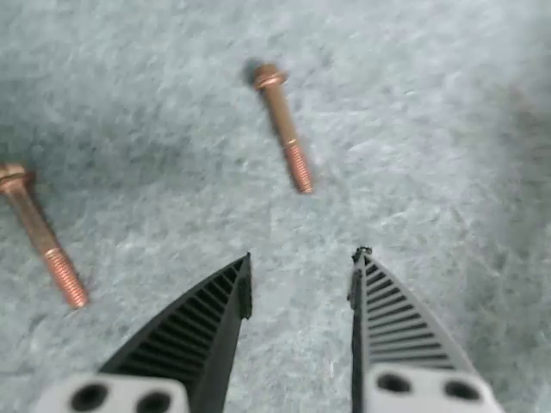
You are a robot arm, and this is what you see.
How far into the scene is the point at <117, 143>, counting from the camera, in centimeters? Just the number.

20.1

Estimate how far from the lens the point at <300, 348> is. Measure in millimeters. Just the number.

203

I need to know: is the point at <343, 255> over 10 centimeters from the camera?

Yes.

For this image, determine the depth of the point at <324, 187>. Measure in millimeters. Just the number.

221

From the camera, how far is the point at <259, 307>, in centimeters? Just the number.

20.2

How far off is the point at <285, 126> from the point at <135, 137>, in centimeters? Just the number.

8.0

